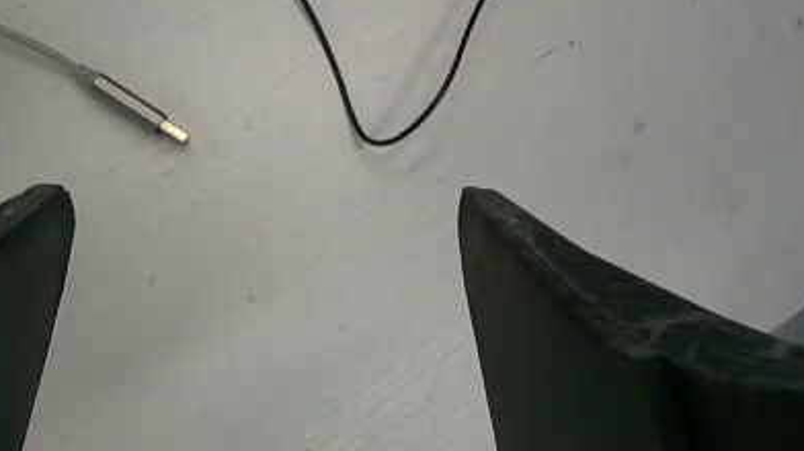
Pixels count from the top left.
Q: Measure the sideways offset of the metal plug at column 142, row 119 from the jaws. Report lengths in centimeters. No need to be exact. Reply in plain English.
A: For the metal plug at column 142, row 119: 6 centimeters to the left.
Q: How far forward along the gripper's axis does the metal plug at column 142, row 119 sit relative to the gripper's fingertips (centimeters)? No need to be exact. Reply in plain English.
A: I'd say 13 centimeters.
